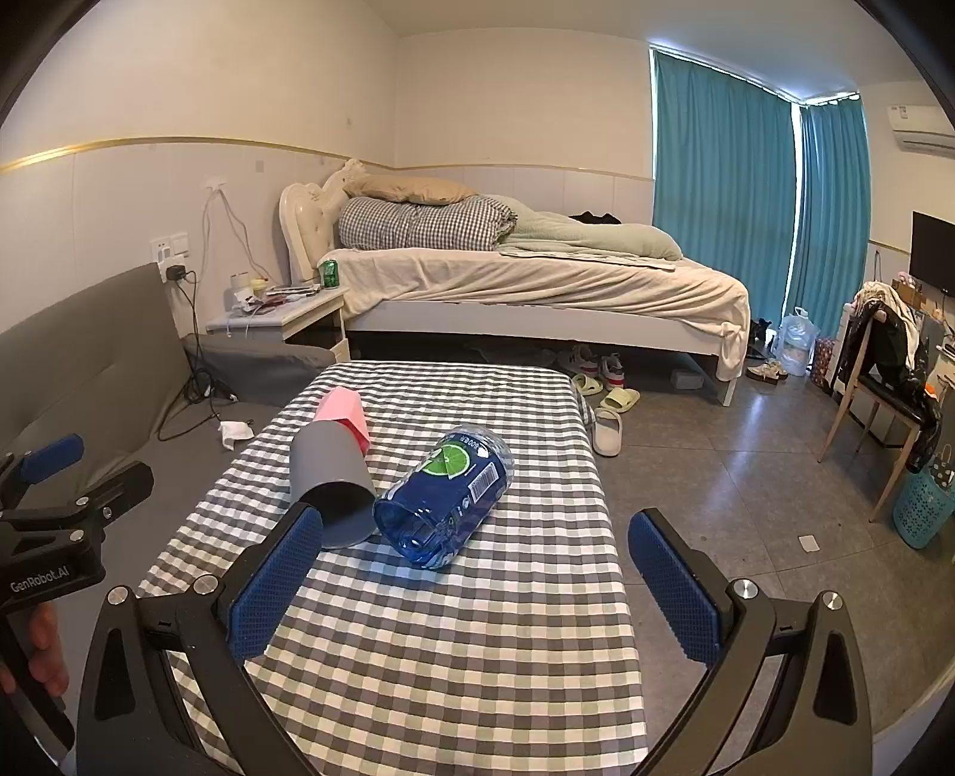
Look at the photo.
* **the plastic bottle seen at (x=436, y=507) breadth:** 63 mm
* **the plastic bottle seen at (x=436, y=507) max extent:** 122 mm
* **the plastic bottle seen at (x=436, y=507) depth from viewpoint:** 236 mm
